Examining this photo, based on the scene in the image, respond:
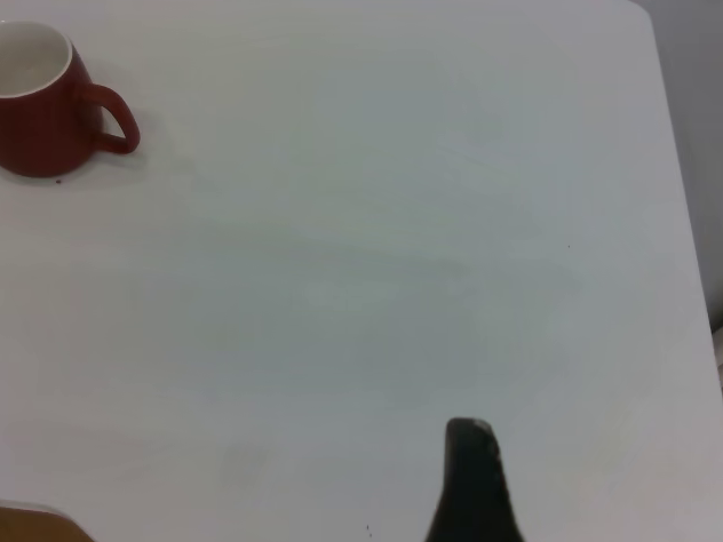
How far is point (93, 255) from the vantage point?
0.525 metres

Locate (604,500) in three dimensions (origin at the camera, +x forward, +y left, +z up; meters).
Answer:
(0.469, -0.162, -0.154)

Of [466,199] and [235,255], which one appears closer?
[235,255]

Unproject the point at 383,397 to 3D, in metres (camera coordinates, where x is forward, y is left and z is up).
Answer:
(0.491, -0.016, -0.090)

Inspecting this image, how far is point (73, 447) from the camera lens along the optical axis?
0.455 metres

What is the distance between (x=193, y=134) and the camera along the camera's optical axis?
0.590 meters

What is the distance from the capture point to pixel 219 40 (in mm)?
646

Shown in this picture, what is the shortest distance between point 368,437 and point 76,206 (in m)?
0.289

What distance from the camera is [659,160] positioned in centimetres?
62.3

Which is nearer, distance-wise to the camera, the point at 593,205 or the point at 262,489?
the point at 262,489

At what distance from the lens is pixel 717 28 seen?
28.04 inches

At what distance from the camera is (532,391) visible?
19.82 inches

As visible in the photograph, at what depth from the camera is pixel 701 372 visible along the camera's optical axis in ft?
1.718

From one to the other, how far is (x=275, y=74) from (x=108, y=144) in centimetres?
16.5

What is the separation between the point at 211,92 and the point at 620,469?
17.61 inches

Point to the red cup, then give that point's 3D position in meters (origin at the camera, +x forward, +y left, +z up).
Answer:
(41, 104), at (0.474, 0.216, 0.113)

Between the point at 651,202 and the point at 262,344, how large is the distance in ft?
1.149
